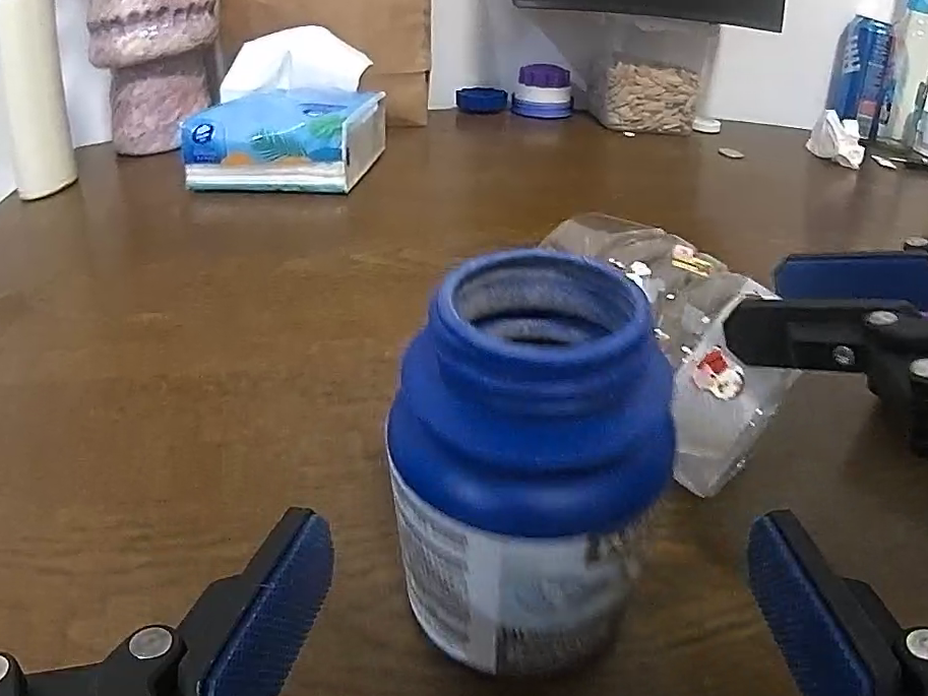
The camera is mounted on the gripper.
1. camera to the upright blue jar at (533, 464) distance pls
Looks like 10.4 cm.
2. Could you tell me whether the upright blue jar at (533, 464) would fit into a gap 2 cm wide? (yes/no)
No.
